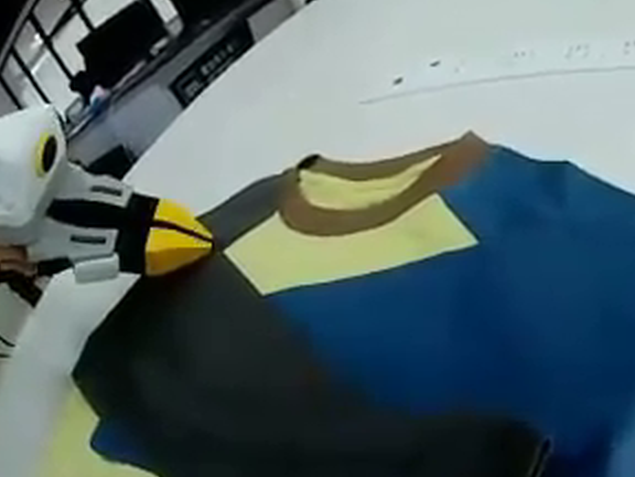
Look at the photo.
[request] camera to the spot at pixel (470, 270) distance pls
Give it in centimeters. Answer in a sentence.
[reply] The spot at pixel (470, 270) sits about 17.7 centimeters away.
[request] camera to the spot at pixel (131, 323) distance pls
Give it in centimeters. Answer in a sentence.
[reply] The spot at pixel (131, 323) sits about 30.0 centimeters away.
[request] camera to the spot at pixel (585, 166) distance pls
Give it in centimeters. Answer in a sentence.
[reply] The spot at pixel (585, 166) sits about 19.3 centimeters away.
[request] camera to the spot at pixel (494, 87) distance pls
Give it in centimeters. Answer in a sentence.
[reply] The spot at pixel (494, 87) sits about 28.6 centimeters away.
